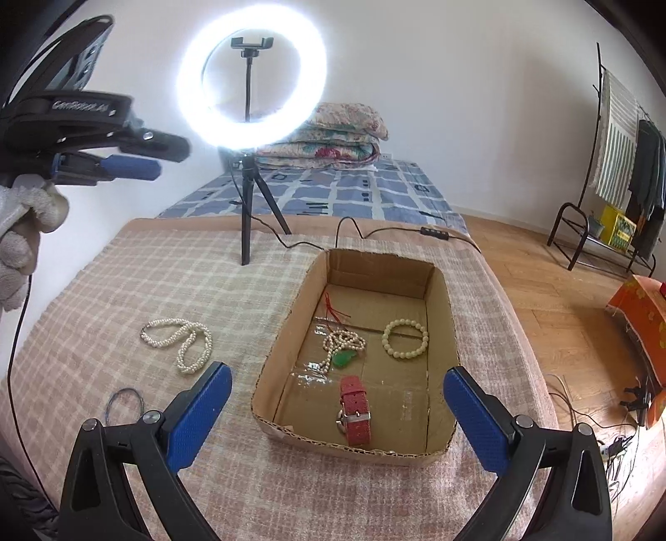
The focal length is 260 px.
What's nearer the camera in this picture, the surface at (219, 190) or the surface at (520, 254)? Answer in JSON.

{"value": "surface at (219, 190)"}

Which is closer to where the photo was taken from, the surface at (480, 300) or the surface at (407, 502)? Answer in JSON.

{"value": "surface at (407, 502)"}

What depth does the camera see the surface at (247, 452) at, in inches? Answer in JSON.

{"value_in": 8.0}

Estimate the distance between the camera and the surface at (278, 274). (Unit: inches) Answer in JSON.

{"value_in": 16.8}

